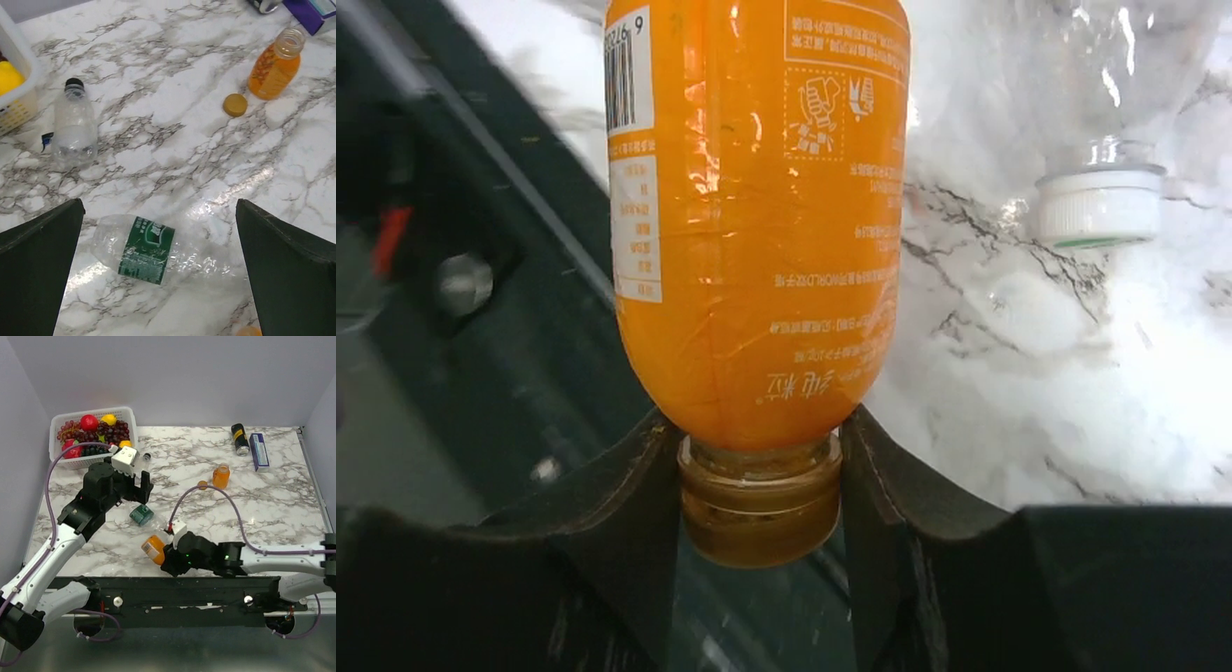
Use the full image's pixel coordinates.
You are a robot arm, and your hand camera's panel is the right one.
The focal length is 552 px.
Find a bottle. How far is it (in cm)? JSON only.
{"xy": [756, 210], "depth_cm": 9.6}
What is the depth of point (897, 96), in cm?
10.8
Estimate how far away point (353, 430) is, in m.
0.307
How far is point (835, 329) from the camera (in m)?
0.105
